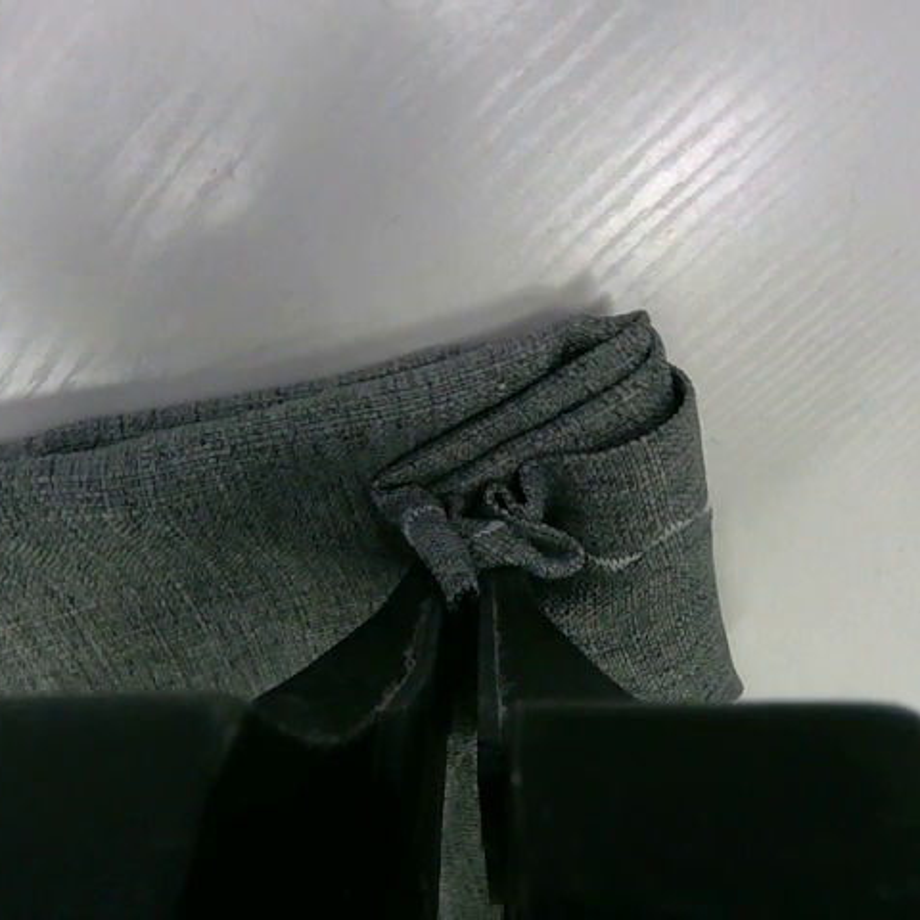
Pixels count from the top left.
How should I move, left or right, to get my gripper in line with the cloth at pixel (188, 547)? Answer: left
